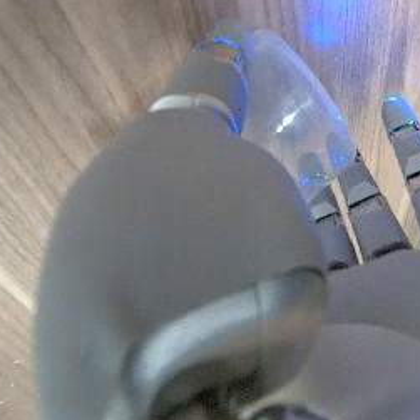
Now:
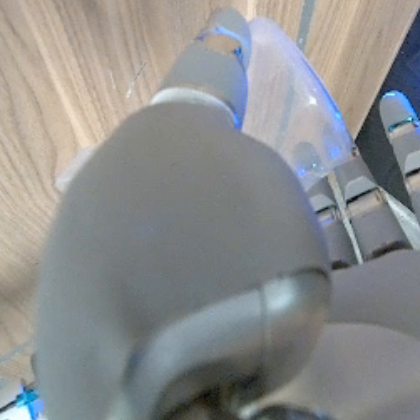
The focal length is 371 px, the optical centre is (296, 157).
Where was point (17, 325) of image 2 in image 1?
out of view
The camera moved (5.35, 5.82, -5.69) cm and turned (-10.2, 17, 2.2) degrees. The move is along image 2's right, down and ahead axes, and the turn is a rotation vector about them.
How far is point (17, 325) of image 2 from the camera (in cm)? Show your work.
Same point in image 1: out of view, so can't triangulate
Depth by eye ≈ 47.2 cm
